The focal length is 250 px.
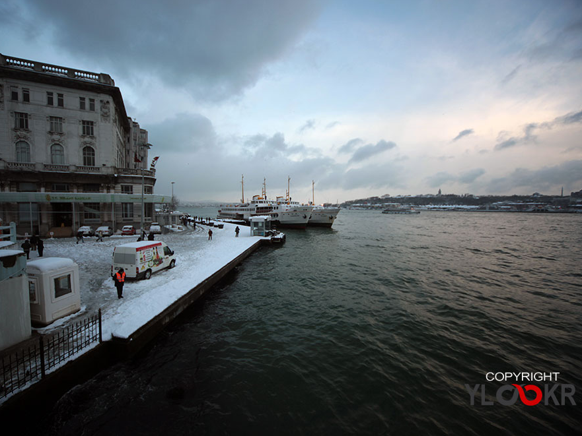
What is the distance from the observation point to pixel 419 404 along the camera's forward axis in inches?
286

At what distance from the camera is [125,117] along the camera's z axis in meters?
42.5

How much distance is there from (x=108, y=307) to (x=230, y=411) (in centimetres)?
667

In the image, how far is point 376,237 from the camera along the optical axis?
149 ft

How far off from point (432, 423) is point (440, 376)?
2239mm

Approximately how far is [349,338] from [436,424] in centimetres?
411

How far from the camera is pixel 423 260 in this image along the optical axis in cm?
2658

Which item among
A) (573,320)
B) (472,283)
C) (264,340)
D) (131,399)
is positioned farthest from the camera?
(472,283)

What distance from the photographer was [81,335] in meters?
7.00

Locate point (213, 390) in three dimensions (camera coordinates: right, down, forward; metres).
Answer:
(-2.25, 4.99, 6.94)

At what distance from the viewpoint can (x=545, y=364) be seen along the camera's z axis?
31.3ft

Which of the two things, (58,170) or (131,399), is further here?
(58,170)

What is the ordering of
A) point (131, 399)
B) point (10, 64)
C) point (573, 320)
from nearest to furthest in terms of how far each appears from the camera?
1. point (131, 399)
2. point (573, 320)
3. point (10, 64)

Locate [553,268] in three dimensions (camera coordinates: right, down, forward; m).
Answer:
(23.92, 4.70, 24.47)

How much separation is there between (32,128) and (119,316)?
33.1 meters

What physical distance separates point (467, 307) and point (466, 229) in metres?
60.9

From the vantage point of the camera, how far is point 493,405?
7488 mm

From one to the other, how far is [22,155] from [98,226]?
11471 mm

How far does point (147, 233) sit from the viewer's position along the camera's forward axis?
97.7 ft

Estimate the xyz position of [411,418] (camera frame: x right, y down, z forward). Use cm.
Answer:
(314, 532, 676)

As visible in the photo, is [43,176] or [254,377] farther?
[43,176]

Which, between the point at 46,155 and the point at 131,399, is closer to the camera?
the point at 131,399

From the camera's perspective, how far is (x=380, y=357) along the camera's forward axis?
9.32m
